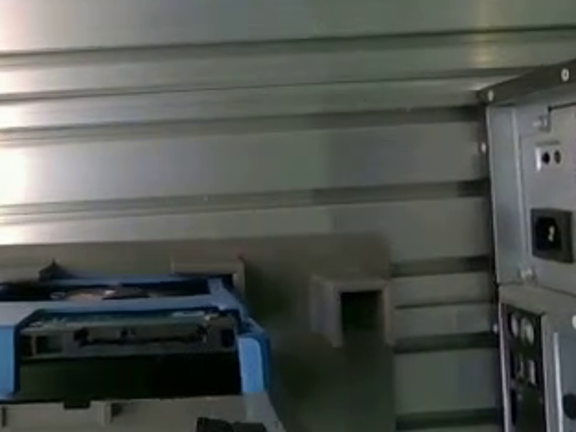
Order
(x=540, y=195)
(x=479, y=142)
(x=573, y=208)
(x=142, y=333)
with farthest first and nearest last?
(x=479, y=142)
(x=540, y=195)
(x=573, y=208)
(x=142, y=333)

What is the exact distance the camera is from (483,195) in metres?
0.40

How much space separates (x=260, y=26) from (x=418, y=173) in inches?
4.45

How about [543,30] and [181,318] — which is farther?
[543,30]

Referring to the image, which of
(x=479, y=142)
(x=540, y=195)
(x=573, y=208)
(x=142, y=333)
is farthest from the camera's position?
(x=479, y=142)

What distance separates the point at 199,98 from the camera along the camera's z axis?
373 millimetres

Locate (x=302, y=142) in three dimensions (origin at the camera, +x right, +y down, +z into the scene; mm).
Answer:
(7, -39, 382)

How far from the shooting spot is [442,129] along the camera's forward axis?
1.290 ft

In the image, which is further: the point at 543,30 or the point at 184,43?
the point at 543,30

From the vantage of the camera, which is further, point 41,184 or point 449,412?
point 449,412

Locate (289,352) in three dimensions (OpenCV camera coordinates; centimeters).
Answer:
(0.0, 6.9, 37.8)

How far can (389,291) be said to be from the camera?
0.35m

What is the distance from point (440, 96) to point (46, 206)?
0.21m

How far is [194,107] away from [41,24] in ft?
0.30

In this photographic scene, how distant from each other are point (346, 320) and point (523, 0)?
19.4 centimetres

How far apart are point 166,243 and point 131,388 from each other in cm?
15.6

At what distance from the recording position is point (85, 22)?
14.24 inches

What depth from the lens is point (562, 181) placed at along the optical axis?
350mm

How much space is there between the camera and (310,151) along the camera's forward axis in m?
0.38

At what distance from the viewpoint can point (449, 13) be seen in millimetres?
392

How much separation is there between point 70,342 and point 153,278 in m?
0.13

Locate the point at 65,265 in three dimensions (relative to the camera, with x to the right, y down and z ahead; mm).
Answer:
(-112, 25, 359)

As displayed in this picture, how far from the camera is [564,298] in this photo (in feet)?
1.14
